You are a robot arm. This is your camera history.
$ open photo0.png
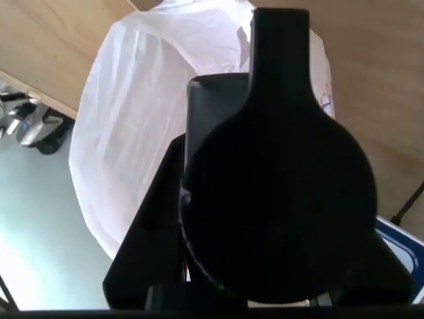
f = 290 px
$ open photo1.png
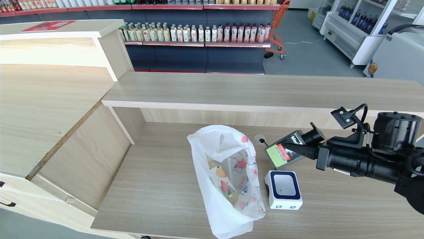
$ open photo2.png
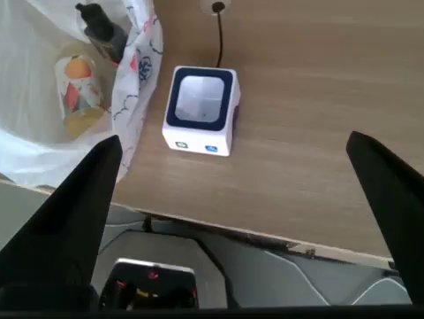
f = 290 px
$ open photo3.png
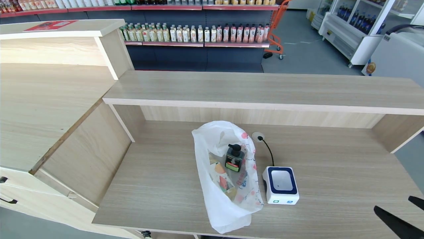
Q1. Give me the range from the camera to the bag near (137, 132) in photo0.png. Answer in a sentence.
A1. Its depth is about 343 mm.

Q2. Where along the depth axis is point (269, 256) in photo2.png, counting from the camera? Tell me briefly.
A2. 1055 mm from the camera.

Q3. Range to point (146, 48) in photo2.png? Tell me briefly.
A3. Roughly 423 mm.

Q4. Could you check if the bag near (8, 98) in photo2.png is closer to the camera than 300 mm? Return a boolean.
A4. false

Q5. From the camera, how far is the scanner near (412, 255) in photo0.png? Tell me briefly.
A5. Approximately 230 mm.

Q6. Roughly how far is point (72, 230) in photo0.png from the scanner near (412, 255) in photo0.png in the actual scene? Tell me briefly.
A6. Roughly 1694 mm in a straight line.

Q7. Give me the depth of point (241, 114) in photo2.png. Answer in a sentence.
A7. The depth is 453 mm.

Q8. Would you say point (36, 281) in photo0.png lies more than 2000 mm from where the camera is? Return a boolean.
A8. false

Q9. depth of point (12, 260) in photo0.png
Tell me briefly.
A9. 1741 mm or so.

